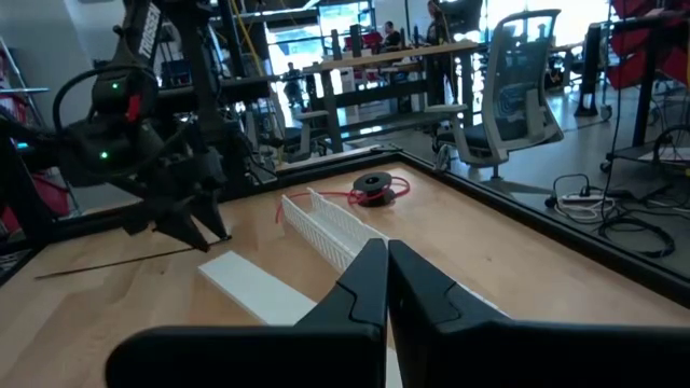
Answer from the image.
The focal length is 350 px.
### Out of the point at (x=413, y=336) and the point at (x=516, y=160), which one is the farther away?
the point at (x=516, y=160)

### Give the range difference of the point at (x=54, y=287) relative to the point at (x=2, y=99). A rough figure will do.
approximately -2.10 m

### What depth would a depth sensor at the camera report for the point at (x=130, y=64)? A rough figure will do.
approximately 0.48 m

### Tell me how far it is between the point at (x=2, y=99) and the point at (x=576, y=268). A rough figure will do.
approximately 3.66 m

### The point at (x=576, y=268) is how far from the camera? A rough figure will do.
approximately 0.37 m

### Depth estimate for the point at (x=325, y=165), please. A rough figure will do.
approximately 0.80 m

